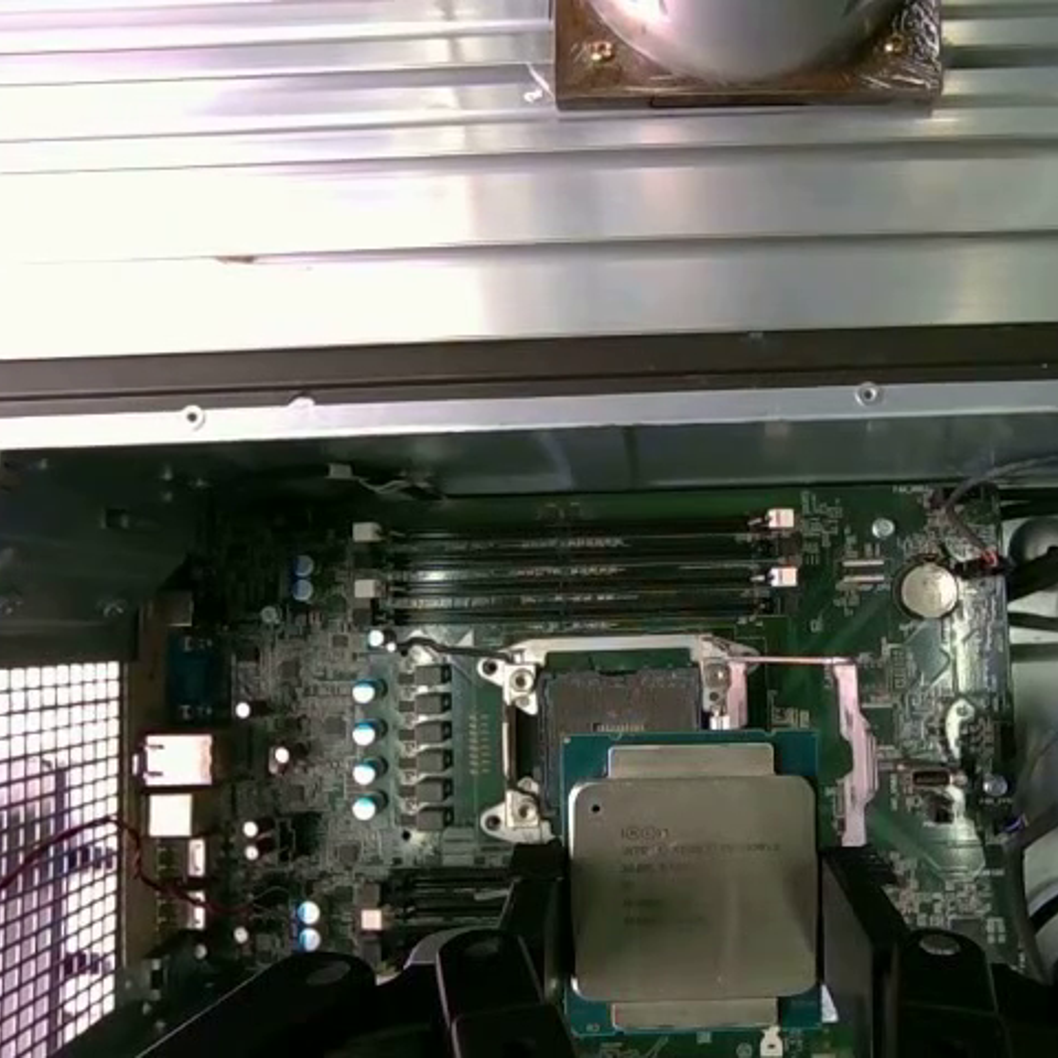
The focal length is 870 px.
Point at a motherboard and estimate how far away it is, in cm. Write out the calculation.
Pixel: (697, 688)
Endpoints: (147, 787), (1015, 766)
Span in the image = √((1015 − 147)² + (787 − 766)²) = 868 px
True span ≈ 30.2 cm
Distance = focal length × true span / span in the image = 870 × 30.2 / 868 = 30.3 cm
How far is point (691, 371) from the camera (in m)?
0.177
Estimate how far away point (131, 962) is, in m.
0.283
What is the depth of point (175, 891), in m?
0.299
